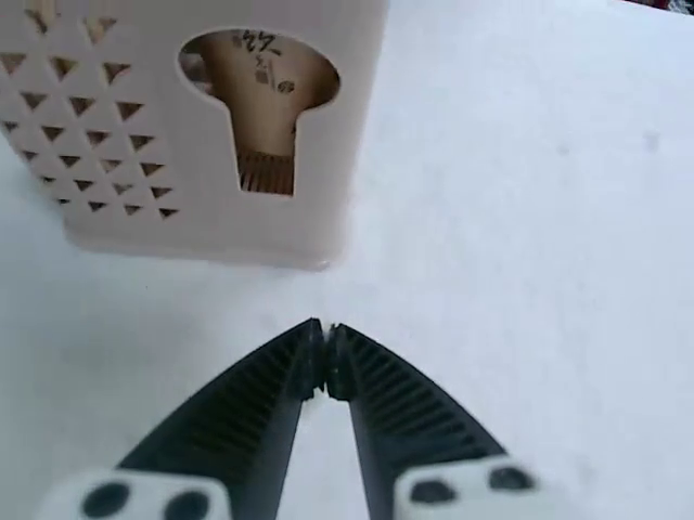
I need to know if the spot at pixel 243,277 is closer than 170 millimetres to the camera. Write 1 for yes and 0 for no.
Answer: 0
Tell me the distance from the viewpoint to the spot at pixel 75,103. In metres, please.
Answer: 0.167 metres
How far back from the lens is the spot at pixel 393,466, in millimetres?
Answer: 83 millimetres
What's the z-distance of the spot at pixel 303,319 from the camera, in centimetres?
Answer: 24.5 centimetres
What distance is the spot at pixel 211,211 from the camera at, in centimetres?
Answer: 22.1 centimetres
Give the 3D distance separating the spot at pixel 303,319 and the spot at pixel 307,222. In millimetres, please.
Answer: 50 millimetres
